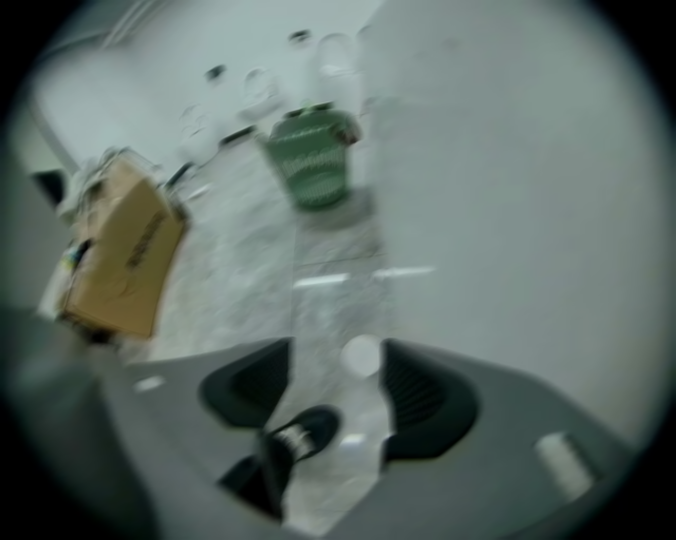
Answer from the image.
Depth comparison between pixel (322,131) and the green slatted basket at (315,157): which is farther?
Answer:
The green slatted basket at (315,157) is deeper.
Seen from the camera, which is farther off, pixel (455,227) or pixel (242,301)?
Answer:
I'd go with pixel (242,301).
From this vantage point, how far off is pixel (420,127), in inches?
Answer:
It's about 5.0 in away.
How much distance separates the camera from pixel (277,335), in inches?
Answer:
The depth is 17.1 in.
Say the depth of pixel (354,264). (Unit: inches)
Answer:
The camera is 20.0 in from pixel (354,264).
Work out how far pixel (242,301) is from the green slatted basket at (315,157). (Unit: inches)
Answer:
Around 21.4 in.
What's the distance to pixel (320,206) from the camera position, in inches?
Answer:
Close to 25.8 in.
